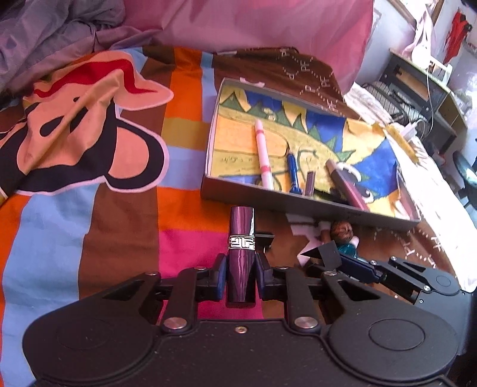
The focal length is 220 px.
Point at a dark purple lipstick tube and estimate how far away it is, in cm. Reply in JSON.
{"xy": [241, 246], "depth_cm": 15.0}
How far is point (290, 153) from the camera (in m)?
0.317
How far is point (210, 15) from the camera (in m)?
0.434
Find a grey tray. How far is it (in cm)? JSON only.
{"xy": [298, 200], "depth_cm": 23.6}
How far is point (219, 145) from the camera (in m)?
0.295
